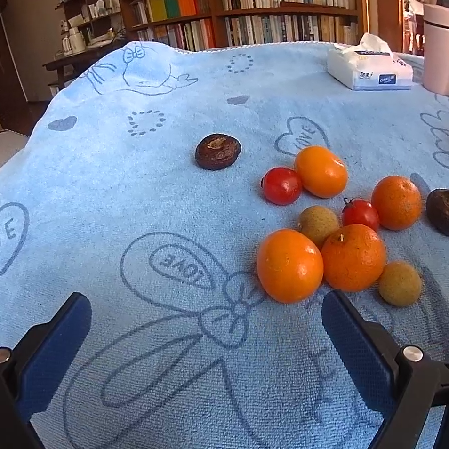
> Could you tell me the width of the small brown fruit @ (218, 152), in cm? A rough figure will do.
4cm
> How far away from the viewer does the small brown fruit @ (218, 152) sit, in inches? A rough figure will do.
10in
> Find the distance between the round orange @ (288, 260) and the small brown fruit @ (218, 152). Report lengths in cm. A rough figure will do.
14cm
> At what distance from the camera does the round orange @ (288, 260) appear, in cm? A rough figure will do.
14cm
